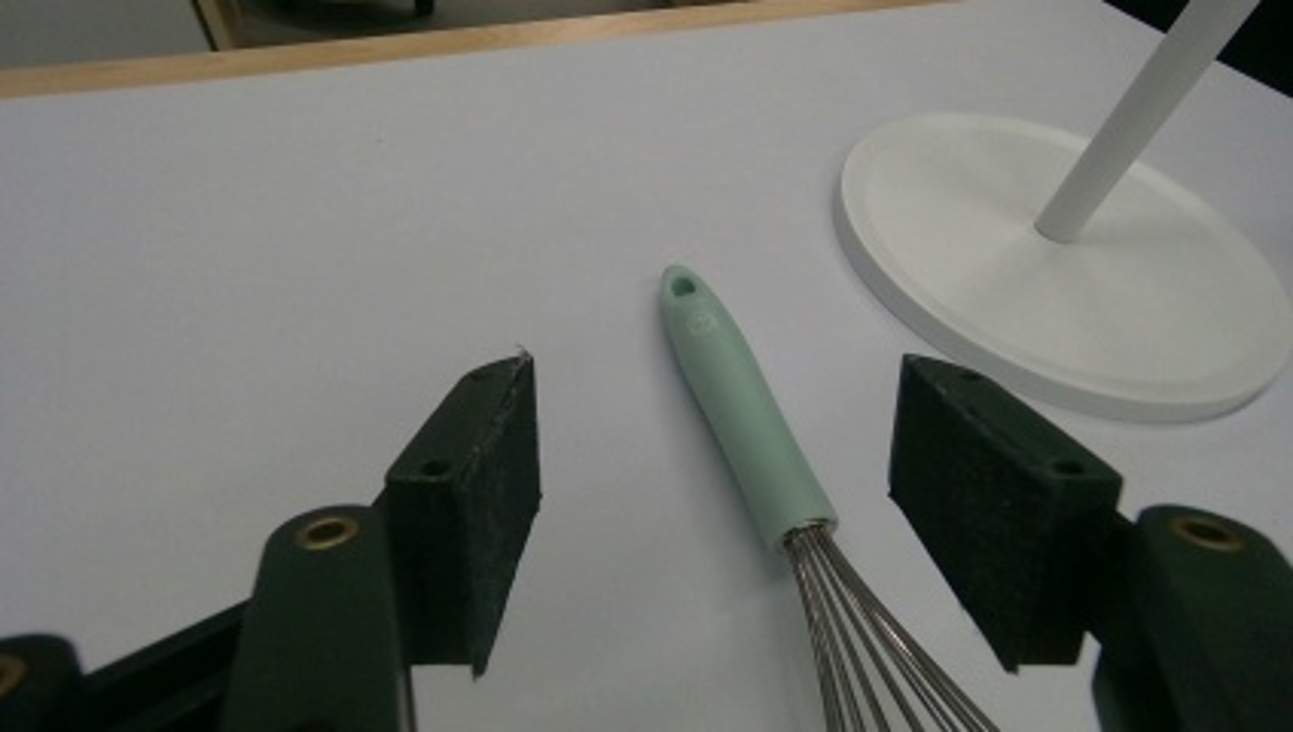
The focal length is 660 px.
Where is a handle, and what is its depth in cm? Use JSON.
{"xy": [788, 501], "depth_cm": 18.6}
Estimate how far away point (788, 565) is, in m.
0.20
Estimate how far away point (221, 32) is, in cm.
111.9
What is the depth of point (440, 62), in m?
0.38
